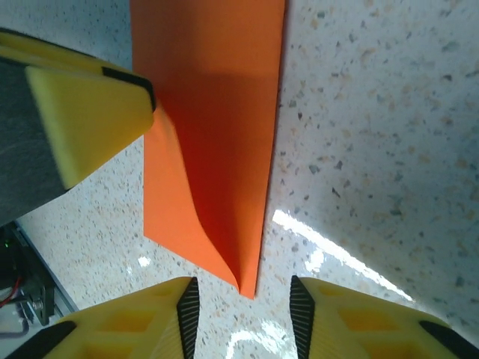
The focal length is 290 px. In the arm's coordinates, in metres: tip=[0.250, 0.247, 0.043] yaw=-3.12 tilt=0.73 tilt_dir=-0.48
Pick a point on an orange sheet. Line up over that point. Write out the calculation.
Orange sheet: pixel (208, 54)
Going straight down, the gripper lands at: (299, 255)
Offset right in the picture ≈ -0.047 m
Offset up in the picture ≈ 0.088 m
Picture right, in the arm's axes = (cos(yaw), sin(yaw)) = (cos(-3.12), sin(-3.12)) = (-1.000, -0.022)
Picture up, in the arm's axes = (-sin(yaw), cos(yaw)) = (0.022, -1.000)
Move = offset right · picture right + offset up · picture up = -0.047 · (-1.000, -0.022) + 0.088 · (0.022, -1.000) = (0.049, -0.087) m
New position = tip + move = (0.250, 0.247) + (0.049, -0.087) = (0.299, 0.160) m
Distance to move = √(0.049² + (-0.087)²) = 0.100 m
Lined up already (within 0.02 m)? 0.100 ≥ 0.02, so no
